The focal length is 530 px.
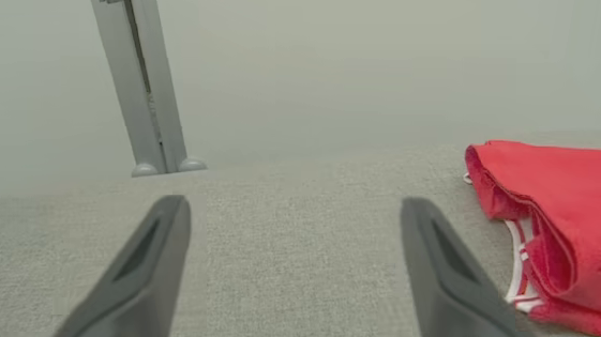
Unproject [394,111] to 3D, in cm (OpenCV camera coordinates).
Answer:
(13.0, -7.9, 74.4)

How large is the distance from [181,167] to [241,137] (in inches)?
3.88

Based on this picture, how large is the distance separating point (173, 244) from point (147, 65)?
635 mm

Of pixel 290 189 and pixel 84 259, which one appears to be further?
pixel 290 189

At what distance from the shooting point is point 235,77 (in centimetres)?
70.3

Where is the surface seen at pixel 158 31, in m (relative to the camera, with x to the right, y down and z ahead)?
(-0.182, -0.175, 0.667)

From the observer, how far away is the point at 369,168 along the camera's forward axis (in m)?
0.428

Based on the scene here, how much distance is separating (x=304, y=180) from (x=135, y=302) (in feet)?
1.112

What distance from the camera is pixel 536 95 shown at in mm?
752

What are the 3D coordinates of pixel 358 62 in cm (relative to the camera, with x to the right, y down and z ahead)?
(7.6, -14.0, 70.6)

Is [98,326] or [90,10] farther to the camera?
[90,10]

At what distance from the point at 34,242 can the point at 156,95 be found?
0.384 meters

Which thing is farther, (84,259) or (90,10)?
(90,10)

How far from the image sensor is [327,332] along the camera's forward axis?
0.266 m

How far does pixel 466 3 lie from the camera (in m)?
0.684

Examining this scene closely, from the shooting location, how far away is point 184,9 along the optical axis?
656 millimetres

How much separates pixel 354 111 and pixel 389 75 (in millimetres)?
68

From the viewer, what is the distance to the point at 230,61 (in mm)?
692

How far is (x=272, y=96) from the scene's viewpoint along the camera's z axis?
718mm

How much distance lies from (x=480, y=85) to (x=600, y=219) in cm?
49.8

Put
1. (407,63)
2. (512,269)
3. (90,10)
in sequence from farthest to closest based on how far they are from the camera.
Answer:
(407,63), (90,10), (512,269)

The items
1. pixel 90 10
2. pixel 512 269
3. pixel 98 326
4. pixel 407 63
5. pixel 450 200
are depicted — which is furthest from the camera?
pixel 407 63

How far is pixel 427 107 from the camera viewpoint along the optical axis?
745mm
